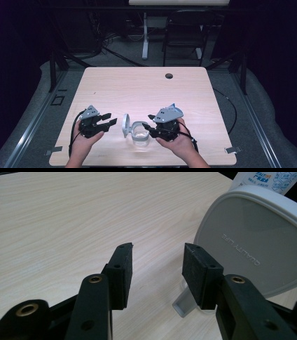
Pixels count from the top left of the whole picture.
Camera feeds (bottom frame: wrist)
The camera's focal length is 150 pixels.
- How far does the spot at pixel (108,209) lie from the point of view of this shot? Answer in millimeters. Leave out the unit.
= 333
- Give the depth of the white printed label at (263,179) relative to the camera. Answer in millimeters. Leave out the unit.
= 210
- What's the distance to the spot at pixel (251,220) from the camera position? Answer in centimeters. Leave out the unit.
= 10.0
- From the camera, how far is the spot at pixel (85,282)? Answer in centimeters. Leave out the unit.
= 7.3
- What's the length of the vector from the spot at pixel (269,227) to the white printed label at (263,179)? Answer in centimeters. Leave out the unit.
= 16.8
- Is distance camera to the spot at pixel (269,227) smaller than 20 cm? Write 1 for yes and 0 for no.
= 1
